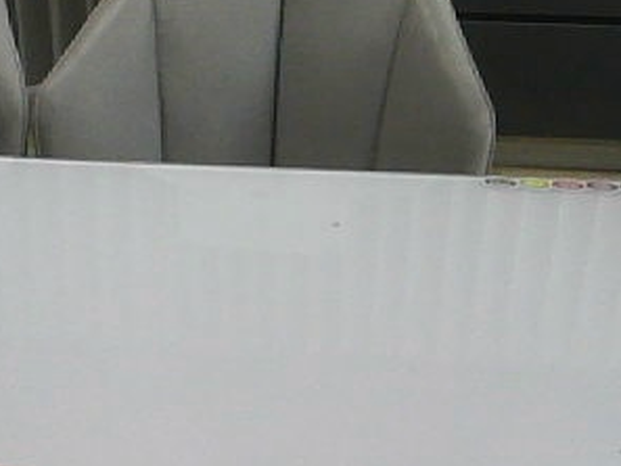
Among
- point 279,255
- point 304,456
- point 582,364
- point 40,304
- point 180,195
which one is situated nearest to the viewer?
point 304,456

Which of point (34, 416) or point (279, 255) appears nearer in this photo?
point (34, 416)

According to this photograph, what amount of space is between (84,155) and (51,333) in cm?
52.8

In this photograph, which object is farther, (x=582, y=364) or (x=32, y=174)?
(x=32, y=174)

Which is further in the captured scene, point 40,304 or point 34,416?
point 40,304

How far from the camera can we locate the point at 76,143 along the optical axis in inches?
42.45

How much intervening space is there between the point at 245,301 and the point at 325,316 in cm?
5.2

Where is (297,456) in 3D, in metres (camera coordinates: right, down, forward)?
(-0.006, 0.105, 0.477)

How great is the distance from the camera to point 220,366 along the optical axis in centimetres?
55.4

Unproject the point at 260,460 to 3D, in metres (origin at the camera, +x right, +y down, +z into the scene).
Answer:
(-0.023, 0.106, 0.472)

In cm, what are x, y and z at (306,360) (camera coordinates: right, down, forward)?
(-0.2, 7.1, 56.6)

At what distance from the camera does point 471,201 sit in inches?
32.41

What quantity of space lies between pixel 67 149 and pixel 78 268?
429mm

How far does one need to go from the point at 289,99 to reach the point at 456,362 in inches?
25.31

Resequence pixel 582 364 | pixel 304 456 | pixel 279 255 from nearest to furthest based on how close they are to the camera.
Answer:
pixel 304 456
pixel 582 364
pixel 279 255

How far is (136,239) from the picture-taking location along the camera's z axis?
723mm

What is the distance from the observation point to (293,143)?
1168 millimetres

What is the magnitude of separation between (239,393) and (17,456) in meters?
0.117

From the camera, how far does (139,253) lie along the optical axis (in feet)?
2.294

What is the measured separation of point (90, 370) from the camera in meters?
0.545

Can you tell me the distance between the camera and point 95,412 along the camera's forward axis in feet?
1.656

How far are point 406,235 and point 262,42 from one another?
48.2 cm

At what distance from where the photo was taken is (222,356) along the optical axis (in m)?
0.567
